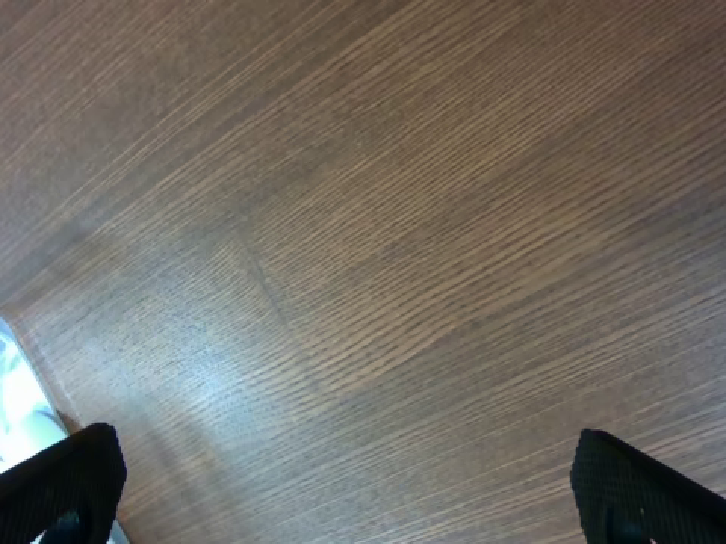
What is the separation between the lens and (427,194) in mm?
229

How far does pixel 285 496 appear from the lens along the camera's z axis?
25.7cm

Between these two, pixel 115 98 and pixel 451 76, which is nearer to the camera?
pixel 451 76

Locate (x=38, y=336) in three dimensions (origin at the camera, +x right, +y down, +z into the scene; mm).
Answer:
(-194, 38, 285)

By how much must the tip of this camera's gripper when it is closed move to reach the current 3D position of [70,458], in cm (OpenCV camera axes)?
(-4.4, -0.4, -1.8)

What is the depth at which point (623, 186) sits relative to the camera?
0.690 ft

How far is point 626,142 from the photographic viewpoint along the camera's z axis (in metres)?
0.209

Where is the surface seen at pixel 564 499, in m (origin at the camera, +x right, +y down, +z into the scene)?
(0.092, 0.104, 0.225)

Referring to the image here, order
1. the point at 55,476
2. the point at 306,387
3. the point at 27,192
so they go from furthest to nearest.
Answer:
1. the point at 27,192
2. the point at 306,387
3. the point at 55,476

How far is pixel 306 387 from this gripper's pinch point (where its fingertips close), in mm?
158

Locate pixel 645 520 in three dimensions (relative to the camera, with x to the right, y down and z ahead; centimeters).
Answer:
(4.2, 3.7, 7.5)

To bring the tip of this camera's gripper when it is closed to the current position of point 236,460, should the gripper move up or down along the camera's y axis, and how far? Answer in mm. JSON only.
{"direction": "down", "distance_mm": 67}

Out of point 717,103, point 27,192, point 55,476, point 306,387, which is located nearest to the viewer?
point 55,476

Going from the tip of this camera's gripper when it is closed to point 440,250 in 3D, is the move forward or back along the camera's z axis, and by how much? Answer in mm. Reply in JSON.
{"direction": "forward", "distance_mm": 135}

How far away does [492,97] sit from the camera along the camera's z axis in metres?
0.219

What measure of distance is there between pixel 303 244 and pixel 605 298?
0.140 metres

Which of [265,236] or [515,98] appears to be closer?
[515,98]

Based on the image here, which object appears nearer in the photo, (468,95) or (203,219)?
(468,95)

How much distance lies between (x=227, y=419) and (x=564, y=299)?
0.590ft

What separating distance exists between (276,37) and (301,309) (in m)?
0.135

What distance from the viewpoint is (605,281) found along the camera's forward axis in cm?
21.5

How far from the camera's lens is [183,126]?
25.4 cm

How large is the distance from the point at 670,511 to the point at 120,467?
0.310ft

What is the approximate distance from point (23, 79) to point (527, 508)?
0.354m

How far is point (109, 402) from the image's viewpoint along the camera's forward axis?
0.909 ft

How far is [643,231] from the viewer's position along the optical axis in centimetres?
21.0

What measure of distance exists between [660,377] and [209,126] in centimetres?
24.2
